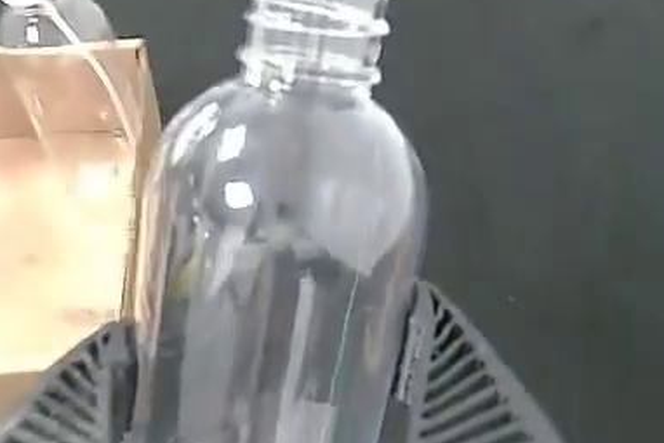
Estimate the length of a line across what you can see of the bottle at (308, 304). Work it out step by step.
Physical size ≈ 4.0 cm
Endpoints: (138, 285), (404, 316)
Apparent size = √((404 - 138)² + (316 - 285)²) = 268 px
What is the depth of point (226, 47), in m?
0.37
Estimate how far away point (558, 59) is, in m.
0.35
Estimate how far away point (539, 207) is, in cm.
31.1
